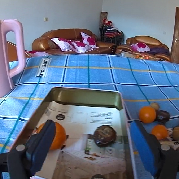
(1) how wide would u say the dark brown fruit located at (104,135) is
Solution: 35 mm.
